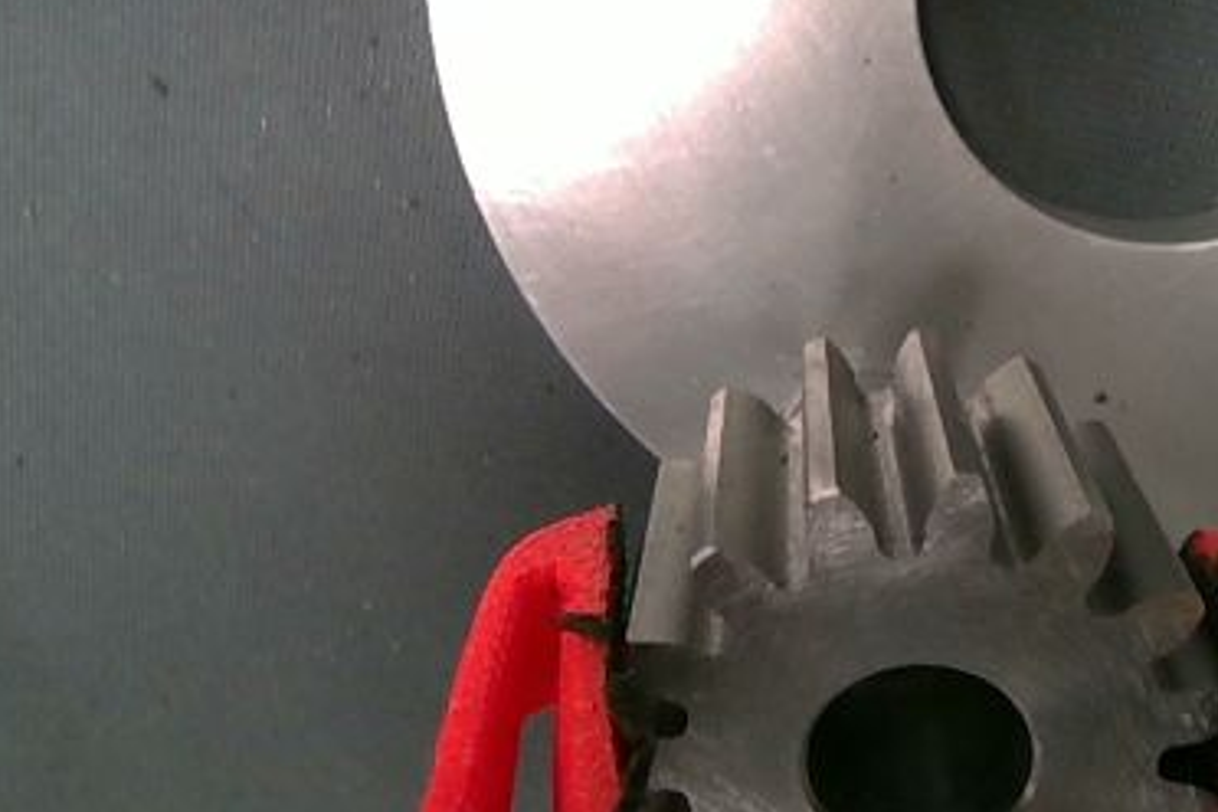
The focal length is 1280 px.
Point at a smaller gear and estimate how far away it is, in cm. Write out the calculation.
Position in the image: (915, 751)
Endpoints: (636, 686), (1201, 648)
Apparent size = √((1201 − 636)² + (686 − 648)²) = 566 px
Real size ≈ 3.7 cm
Distance from the camera = focal length × real size / apparent size = 1280 × 3.7 / 566 = 8.4 cm
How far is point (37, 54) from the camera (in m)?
0.123
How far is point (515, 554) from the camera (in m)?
0.087
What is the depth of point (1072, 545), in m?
0.077
